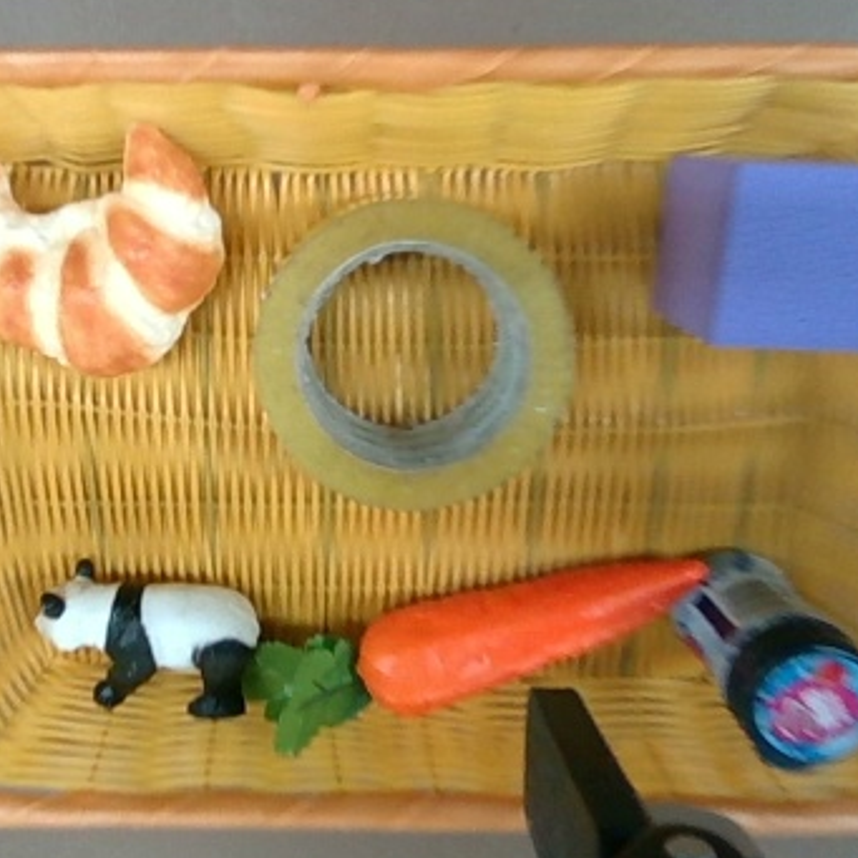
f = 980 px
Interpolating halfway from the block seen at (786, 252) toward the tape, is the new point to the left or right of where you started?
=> left
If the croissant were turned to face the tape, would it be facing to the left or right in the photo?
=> right
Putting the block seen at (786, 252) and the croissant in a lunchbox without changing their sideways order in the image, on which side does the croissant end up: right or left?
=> left
